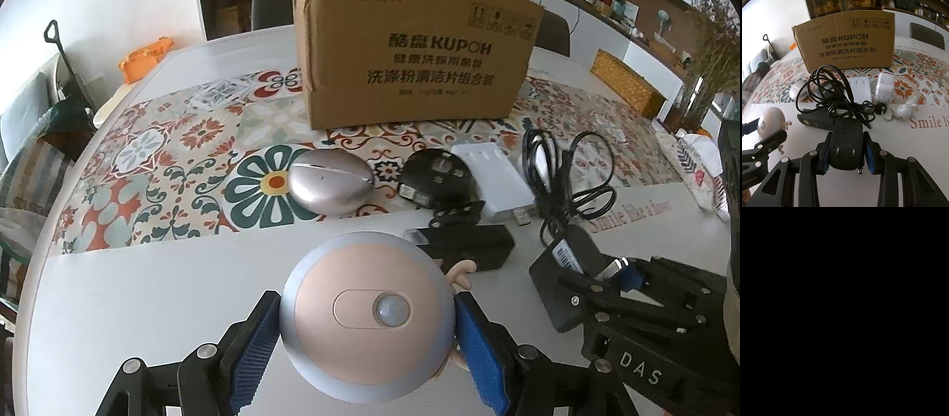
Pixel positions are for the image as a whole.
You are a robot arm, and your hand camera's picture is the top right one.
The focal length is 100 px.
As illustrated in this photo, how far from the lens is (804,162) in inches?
2.38

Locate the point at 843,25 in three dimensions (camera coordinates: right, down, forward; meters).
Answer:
(-0.005, -0.159, 0.153)

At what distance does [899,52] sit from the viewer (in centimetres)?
29.8

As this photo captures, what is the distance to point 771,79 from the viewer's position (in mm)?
336

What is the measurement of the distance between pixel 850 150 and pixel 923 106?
6.79 inches

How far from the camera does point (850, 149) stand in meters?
0.081

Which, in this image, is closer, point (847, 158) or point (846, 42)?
point (847, 158)

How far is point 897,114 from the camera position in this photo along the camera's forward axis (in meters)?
0.139

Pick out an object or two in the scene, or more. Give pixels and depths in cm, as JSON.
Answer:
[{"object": "cardboard box", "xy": [846, 46], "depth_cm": 19.3}, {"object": "desk", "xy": [926, 151], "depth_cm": 10.2}, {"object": "black power adapter", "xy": [846, 141], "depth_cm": 8.5}]

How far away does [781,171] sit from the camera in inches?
1.89

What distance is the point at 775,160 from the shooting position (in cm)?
13.0

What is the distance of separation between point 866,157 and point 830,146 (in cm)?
3.6

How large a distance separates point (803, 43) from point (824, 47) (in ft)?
0.168

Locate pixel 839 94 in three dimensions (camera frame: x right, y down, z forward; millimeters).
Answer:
(-9, -16, 168)

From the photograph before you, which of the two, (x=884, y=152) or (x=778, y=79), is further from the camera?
(x=778, y=79)

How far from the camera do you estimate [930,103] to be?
152 millimetres

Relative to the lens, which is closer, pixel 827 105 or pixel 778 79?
pixel 827 105

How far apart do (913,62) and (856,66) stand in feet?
0.661
